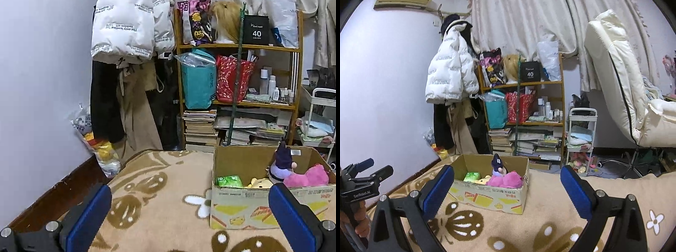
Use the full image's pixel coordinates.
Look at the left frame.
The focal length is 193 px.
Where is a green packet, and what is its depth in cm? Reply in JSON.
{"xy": [229, 181], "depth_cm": 41.2}
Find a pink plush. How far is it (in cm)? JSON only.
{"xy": [307, 177], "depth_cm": 30.4}
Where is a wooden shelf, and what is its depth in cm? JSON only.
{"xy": [271, 105], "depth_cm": 100.1}
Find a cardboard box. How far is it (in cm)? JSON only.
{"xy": [245, 206], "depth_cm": 29.7}
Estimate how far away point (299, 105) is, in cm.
101.6
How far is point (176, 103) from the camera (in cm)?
120.3
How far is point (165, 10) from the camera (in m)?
0.828
